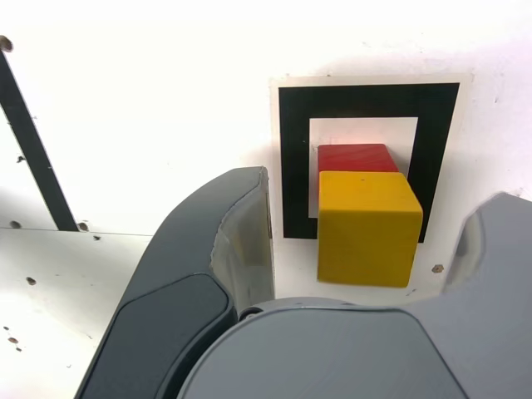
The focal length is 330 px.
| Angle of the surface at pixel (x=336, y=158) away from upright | 1 degree |
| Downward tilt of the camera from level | 59 degrees |
